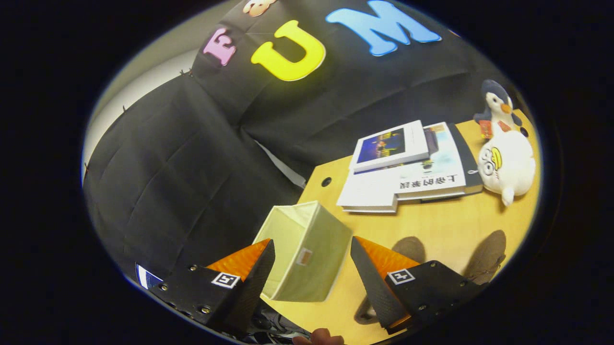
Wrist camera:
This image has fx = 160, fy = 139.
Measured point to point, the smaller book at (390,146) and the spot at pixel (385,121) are 21.7 cm apart.
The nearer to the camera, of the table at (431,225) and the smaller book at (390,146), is the table.
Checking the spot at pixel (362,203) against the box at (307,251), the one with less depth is the box at (307,251).
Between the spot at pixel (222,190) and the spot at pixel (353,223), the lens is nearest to the spot at pixel (353,223).
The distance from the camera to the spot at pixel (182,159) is 67.6 cm.
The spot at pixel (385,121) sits 52.6 cm from the camera.
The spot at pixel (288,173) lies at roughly 118.0 cm from the camera.
